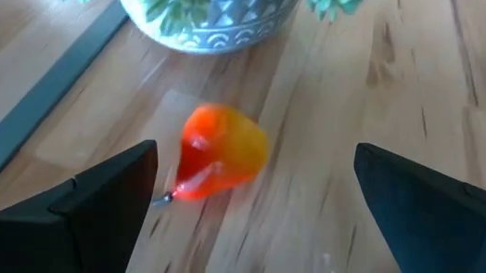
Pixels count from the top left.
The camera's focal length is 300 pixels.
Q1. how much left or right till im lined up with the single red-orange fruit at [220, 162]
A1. left by 13 millimeters

